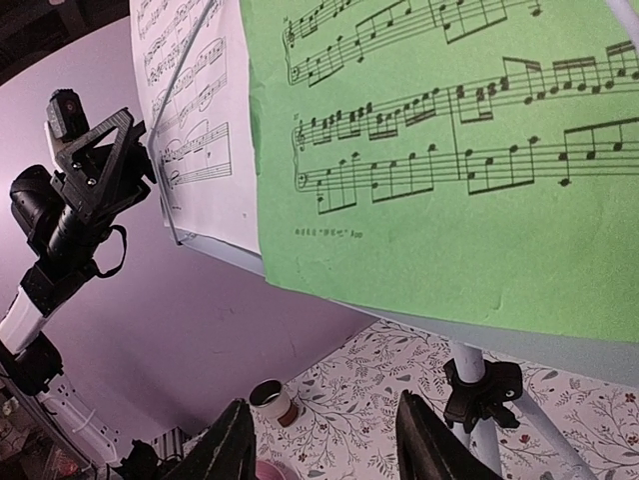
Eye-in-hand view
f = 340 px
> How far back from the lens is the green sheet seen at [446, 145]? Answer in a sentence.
The distance from the camera to the green sheet seen at [446, 145] is 78 millimetres.
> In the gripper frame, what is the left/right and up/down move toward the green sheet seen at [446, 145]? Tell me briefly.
You'd move 29 millimetres to the right and 75 millimetres up.
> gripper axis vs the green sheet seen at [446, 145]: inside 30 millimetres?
Nope
